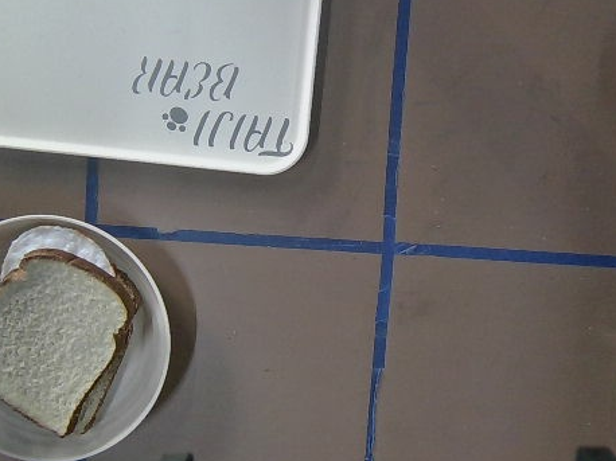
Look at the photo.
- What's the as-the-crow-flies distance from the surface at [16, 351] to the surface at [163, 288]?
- About 4.7 in
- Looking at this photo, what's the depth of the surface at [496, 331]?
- About 20.0 in
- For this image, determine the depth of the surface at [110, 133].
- About 20.1 in
